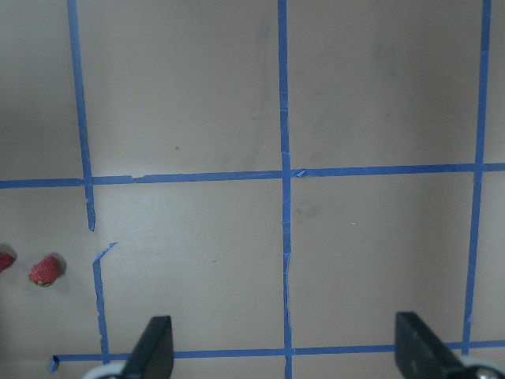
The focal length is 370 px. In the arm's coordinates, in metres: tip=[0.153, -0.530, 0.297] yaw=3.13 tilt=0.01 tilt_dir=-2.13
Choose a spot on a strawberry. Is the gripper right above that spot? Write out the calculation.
Strawberry: at (46, 272)
Spot straight below the gripper: (264, 214)
Gap right in the picture: about -0.267 m
Gap up in the picture: about -0.061 m
Picture right, in the arm's axes = (cos(yaw), sin(yaw)) = (cos(3.13), sin(3.13)) = (-1.000, 0.012)
Picture up, in the arm's axes = (-sin(yaw), cos(yaw)) = (-0.012, -1.000)
Move = gap right * picture right + gap up * picture up = -0.267 * (-1.000, 0.012) + (-0.061) * (-0.012, -1.000) = (0.268, 0.058) m
Target = tip + move = (0.153, -0.530) + (0.268, 0.058) = (0.421, -0.472) m
Distance to move = sqrt(0.268^2 + 0.058^2) = 0.274 m
Lined up (within 0.02 m)? 0.274 >= 0.02, so no
